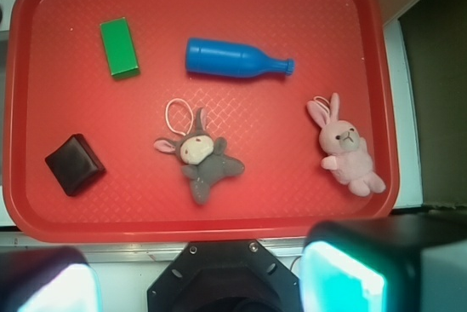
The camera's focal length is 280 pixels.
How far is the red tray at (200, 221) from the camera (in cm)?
30.5
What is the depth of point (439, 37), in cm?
27.5
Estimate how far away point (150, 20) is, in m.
0.310
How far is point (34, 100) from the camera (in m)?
0.299
